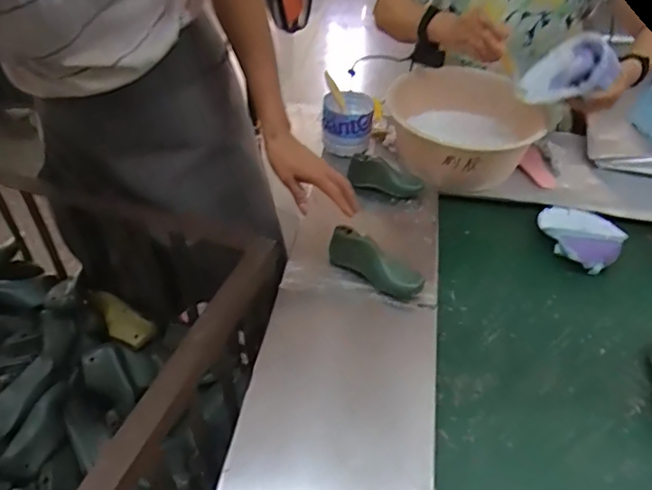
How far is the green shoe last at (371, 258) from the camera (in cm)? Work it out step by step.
Edges: (330, 239), (421, 291)
Real size ≈ 16.0 cm
Apparent size = √((421 − 330)² + (291 − 239)²) = 105 px
Focal length ≈ 530 px
Distance = focal length × real size / apparent size = 530 × 16.0 / 105 = 80.8 cm
